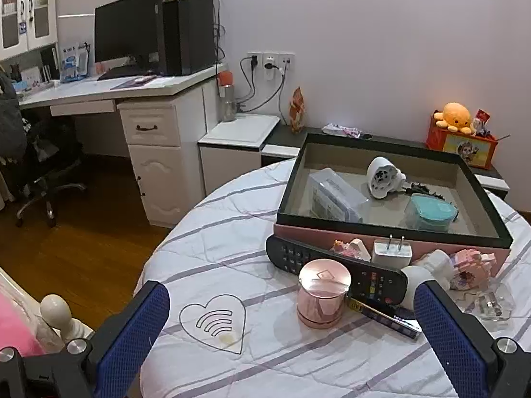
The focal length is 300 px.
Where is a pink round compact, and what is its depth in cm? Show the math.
Location: (324, 279)
Opposite edges: (298, 291), (345, 295)
Size in pixels = sqrt((345 - 298)^2 + (295 - 291)^2) = 47 px
Actual size: about 3.9 cm
Depth = focal length * actual size / size in pixels = 300 * 3.9 / 47 = 24.9 cm
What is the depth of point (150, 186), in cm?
129.3
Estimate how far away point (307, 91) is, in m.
1.449
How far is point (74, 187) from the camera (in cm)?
160.4
